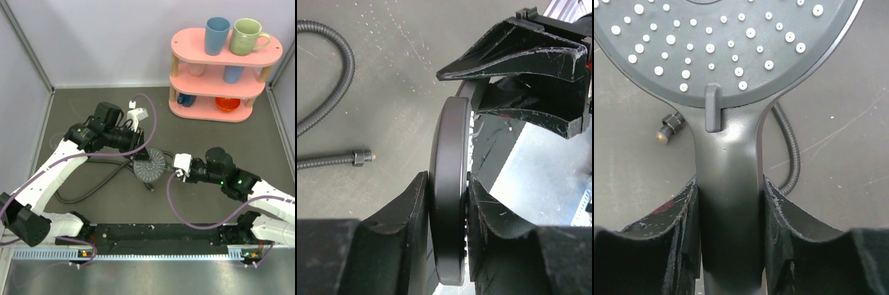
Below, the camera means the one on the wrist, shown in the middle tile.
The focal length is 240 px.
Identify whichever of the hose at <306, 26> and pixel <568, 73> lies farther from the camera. The hose at <306, 26>.
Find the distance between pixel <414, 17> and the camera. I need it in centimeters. 37.8 cm.
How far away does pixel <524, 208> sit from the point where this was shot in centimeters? 56.9 cm.
